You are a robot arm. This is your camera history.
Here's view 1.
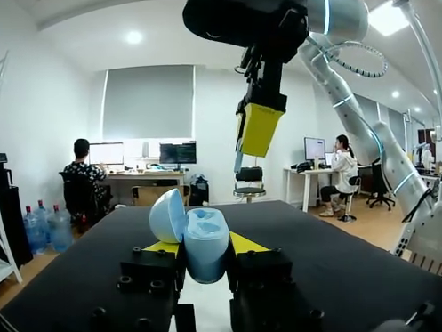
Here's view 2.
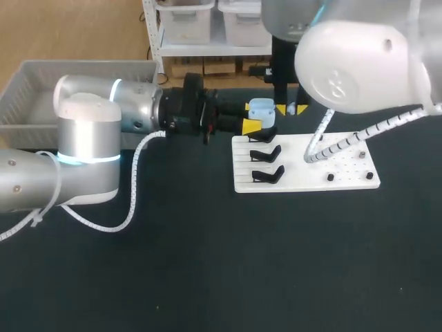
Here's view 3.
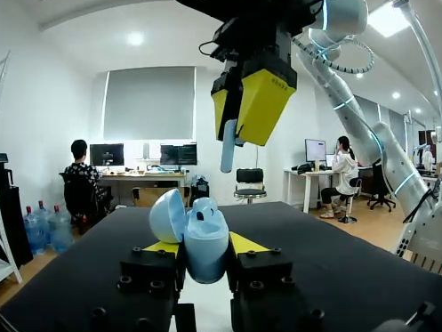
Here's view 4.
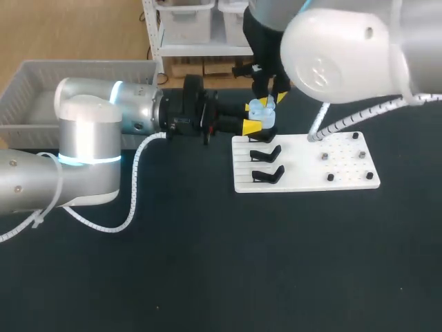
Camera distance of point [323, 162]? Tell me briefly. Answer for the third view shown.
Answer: 272 centimeters.
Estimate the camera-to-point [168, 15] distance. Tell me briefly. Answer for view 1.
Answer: 147 centimeters.
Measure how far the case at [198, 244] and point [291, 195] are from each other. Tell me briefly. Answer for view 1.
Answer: roughly 292 centimeters
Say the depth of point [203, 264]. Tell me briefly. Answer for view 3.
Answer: Approximately 9 centimeters.
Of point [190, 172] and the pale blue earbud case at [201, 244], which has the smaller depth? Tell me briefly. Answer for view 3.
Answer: The pale blue earbud case at [201, 244], by the look of it.
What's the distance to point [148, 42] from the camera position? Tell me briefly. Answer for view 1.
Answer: It's about 193 centimeters away.
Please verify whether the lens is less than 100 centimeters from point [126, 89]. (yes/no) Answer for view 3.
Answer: No
